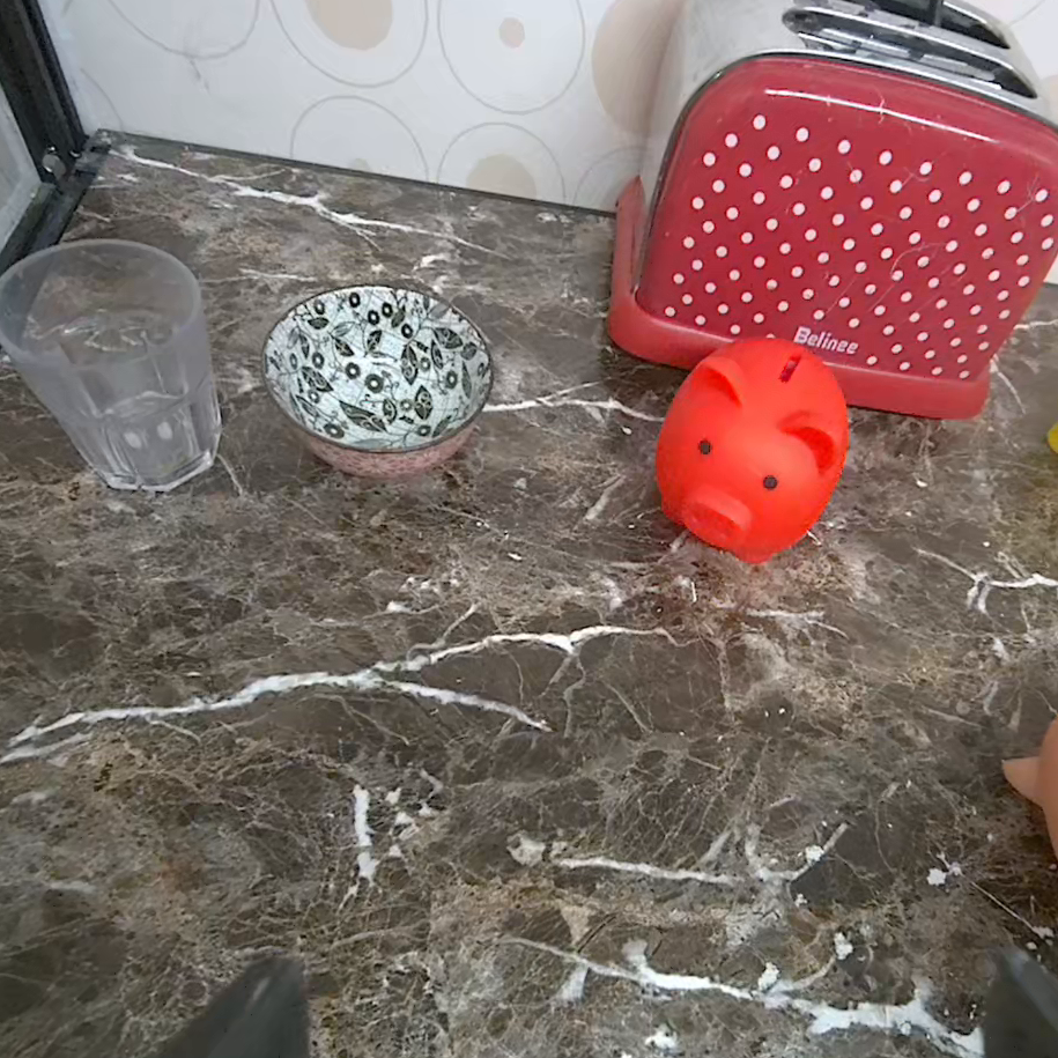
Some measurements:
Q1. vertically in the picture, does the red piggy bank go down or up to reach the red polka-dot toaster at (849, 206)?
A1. up

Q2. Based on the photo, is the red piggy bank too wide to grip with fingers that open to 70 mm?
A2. yes

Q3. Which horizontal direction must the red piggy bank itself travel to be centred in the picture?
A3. left

